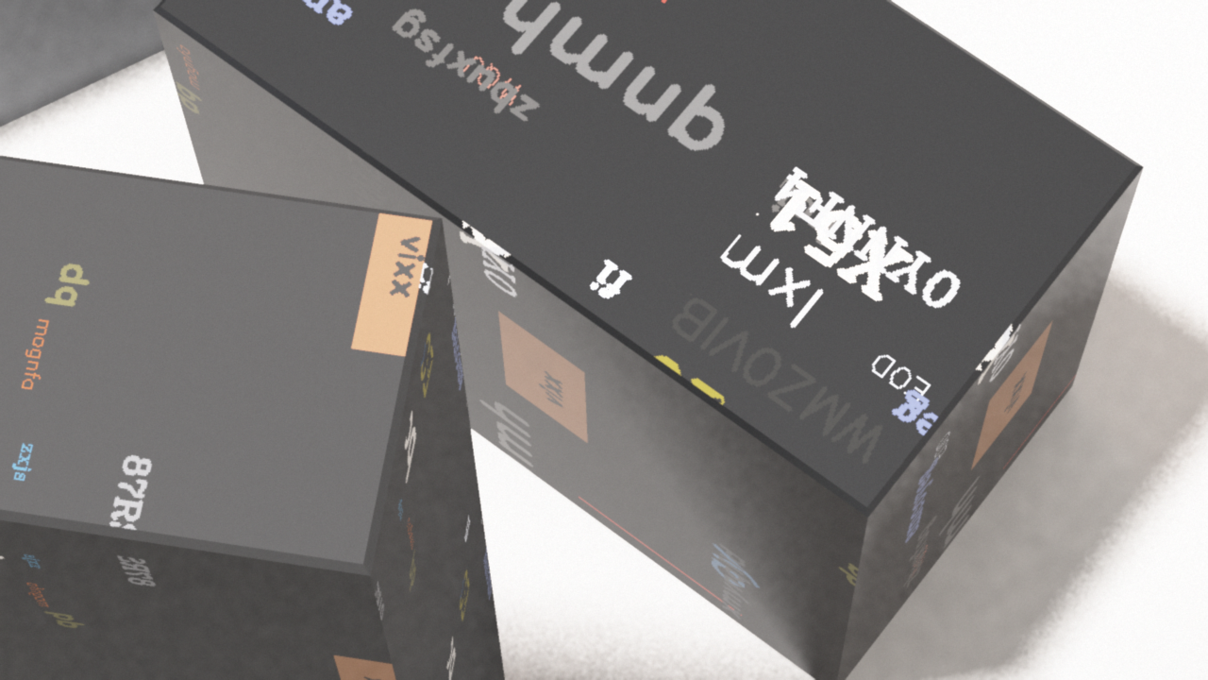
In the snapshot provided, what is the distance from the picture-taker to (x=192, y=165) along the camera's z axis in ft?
1.695

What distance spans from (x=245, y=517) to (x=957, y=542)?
20.3 centimetres

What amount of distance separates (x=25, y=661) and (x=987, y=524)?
0.183 m

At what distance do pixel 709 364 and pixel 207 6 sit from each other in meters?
0.086

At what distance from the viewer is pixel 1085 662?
0.482m

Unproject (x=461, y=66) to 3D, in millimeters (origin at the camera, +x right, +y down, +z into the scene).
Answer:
(-19, -37, 434)

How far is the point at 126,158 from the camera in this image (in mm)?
517

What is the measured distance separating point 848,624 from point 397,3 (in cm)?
10.7

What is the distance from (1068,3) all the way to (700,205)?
0.410ft

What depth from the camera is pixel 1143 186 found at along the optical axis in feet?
1.683

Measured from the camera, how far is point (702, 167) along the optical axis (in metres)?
0.427

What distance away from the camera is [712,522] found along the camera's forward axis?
1.489ft

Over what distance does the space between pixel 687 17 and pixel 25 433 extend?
0.151 m

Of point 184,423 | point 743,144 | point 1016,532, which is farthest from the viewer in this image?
point 1016,532

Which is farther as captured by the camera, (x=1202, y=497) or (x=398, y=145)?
(x=1202, y=497)

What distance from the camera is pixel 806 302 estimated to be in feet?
1.376

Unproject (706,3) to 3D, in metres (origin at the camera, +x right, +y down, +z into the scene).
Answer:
(0.014, -0.046, 0.437)

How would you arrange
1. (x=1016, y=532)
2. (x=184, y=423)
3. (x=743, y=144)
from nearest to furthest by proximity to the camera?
(x=184, y=423), (x=743, y=144), (x=1016, y=532)

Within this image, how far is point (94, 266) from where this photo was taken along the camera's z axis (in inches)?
12.55

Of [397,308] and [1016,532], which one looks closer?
[397,308]

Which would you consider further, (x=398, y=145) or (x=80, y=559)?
(x=398, y=145)

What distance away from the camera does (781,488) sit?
42.2cm

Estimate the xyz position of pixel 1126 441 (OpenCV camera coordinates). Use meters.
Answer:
(0.081, 0.016, 0.496)
